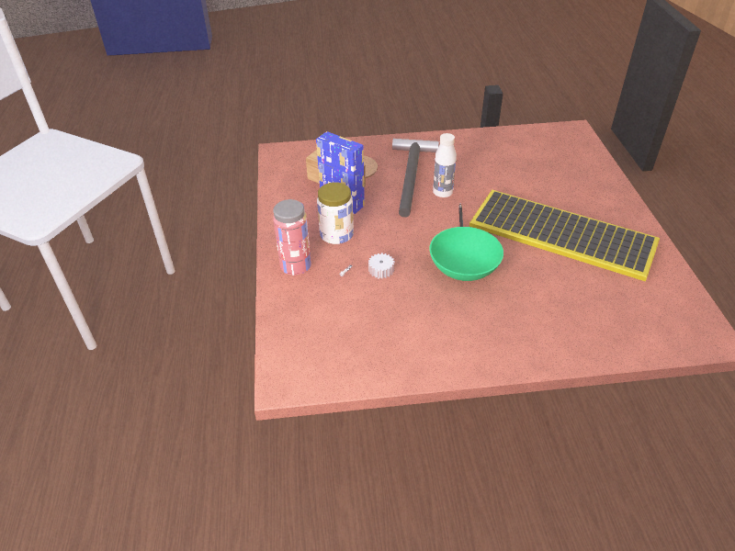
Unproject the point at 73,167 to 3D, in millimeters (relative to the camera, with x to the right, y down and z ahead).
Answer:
(-875, -321, 1910)

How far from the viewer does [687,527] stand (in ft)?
5.126

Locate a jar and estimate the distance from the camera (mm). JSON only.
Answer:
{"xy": [292, 237], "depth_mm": 1176}

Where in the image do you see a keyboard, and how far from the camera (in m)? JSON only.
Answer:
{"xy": [567, 234], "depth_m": 1.299}

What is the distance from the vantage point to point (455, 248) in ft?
4.204

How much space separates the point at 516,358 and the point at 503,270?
0.219m

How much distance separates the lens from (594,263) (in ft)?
4.100

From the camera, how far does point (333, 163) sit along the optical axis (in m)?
1.329

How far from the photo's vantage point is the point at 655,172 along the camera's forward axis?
104.09 inches

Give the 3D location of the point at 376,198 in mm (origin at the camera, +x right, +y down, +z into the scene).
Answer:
(19, -170, 1423)

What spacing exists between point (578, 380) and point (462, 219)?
0.441 m

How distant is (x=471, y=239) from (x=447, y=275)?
0.115m

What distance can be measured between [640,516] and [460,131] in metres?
1.054

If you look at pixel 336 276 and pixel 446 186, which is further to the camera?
pixel 446 186

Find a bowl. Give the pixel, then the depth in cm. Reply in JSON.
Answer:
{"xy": [466, 253], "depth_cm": 128.0}

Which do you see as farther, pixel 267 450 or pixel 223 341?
pixel 223 341

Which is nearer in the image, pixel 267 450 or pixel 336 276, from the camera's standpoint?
pixel 336 276

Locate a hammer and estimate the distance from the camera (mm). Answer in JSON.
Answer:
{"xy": [412, 168], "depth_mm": 1462}

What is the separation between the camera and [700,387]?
6.111 feet

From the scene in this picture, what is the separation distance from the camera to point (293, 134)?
289.5 cm

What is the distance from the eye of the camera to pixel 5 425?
1801 millimetres
